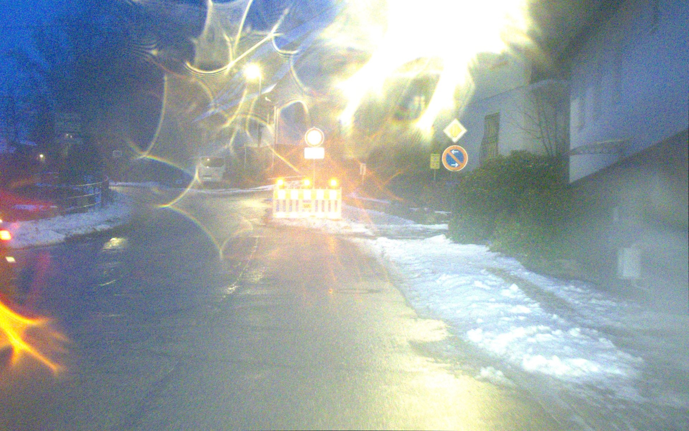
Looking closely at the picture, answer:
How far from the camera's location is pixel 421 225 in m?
34.4

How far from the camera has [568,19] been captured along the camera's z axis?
33390 millimetres

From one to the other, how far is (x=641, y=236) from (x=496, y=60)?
1881cm

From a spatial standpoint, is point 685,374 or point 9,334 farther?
point 9,334

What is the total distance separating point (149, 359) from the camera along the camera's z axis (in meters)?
10.8

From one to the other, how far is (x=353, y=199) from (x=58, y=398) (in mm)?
29638

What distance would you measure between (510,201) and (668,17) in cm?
764

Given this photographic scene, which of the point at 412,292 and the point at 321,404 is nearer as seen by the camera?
the point at 321,404

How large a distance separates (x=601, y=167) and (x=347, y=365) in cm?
1394

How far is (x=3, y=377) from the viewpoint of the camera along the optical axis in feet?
32.1

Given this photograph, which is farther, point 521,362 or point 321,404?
point 521,362

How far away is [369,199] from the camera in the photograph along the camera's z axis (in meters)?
38.5

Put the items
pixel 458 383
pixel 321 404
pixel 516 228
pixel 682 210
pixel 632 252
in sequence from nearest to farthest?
1. pixel 321 404
2. pixel 458 383
3. pixel 682 210
4. pixel 632 252
5. pixel 516 228

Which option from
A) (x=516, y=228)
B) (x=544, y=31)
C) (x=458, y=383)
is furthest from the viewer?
(x=544, y=31)

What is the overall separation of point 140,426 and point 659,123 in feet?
39.3

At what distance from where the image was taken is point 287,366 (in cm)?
1053

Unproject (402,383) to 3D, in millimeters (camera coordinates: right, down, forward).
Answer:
(472, 1347, 9692)

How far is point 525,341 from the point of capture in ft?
37.8

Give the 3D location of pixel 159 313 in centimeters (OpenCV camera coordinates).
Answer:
(-222, 122, 1487)

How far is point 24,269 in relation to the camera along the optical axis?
482 inches

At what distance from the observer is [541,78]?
33173 millimetres

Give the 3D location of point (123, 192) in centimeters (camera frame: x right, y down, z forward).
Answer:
(-757, -64, 4261)

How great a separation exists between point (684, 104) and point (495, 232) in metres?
9.52
